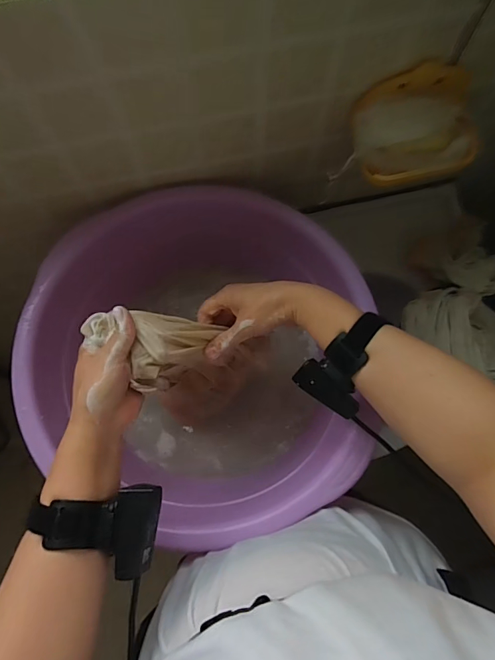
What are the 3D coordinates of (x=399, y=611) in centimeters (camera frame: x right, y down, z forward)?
(8.5, 15.9, 23.1)

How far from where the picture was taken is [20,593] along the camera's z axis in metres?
0.303

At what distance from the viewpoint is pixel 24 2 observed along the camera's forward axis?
1.006 feet

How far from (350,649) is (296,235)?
43.7 centimetres

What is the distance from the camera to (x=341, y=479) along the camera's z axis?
0.448m

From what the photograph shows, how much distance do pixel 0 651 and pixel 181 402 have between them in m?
0.321

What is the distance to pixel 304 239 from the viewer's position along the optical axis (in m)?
0.537

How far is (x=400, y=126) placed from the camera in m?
0.454

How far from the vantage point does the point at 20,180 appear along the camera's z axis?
1.562ft

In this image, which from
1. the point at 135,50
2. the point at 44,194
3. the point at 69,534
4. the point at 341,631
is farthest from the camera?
the point at 44,194

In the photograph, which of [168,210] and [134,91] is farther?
[168,210]

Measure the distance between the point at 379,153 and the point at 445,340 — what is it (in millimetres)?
260

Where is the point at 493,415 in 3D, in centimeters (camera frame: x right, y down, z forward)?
(17.5, 6.1, 29.1)

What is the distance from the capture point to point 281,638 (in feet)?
0.811

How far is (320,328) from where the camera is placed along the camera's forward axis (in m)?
0.397

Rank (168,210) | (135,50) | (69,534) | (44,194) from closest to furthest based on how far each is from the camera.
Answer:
(69,534)
(135,50)
(44,194)
(168,210)

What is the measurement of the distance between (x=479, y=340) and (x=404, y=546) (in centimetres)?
29.1

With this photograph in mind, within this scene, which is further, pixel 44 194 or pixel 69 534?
pixel 44 194

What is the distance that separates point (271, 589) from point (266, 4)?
1.585 ft

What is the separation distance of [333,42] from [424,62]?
0.120 m

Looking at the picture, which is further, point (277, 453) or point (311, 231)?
point (277, 453)

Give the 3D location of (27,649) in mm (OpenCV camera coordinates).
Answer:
(-153, 222, 285)

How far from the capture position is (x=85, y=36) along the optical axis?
33.4 centimetres
